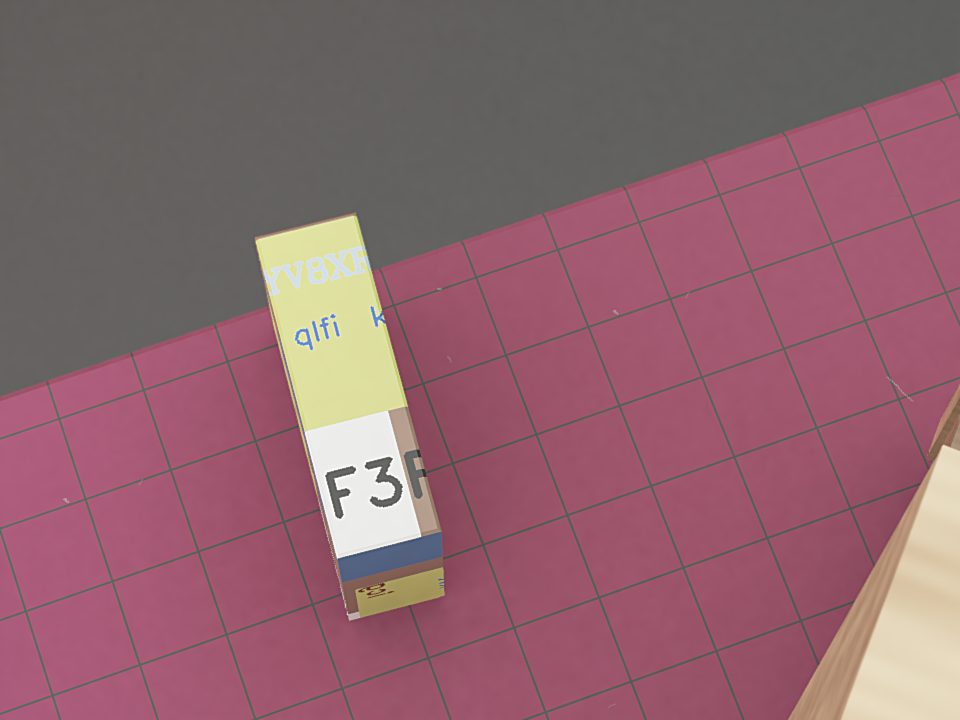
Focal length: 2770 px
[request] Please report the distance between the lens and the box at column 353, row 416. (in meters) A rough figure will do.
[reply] approximately 0.69 m
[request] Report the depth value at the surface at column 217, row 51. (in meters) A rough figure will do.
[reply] approximately 1.83 m
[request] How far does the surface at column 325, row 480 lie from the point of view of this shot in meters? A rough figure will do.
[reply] approximately 0.69 m
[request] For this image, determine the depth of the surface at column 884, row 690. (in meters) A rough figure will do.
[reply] approximately 0.29 m
